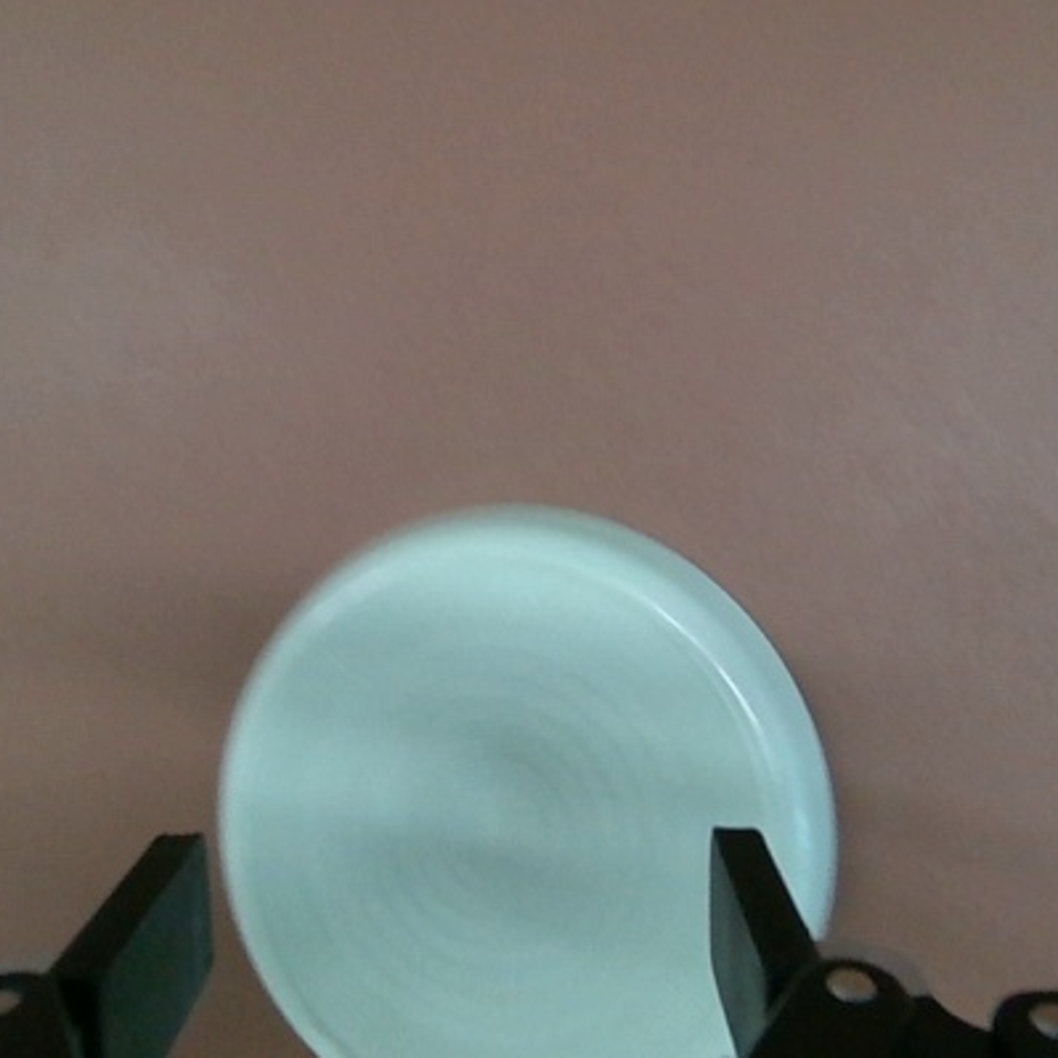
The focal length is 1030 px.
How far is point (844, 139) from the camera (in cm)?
28.8
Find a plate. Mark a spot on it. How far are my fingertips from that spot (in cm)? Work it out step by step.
Where the fingertips would meet: at (460, 864), depth ≈ 16.4 cm
Plate: at (497, 735), depth ≈ 28.2 cm
Forward = object depth − fingertip depth = 28.2 − 16.4 = 11.8 cm
Right of the fingertips ≈ 0.3 cm
Down from the fingertips ≈ 0.9 cm
Straight-line distance = √(forward² + right² + down²) = √(11.8² + 0.3² + 0.9²) = 11.8 cm
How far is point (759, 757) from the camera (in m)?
0.261
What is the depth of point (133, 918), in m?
0.128
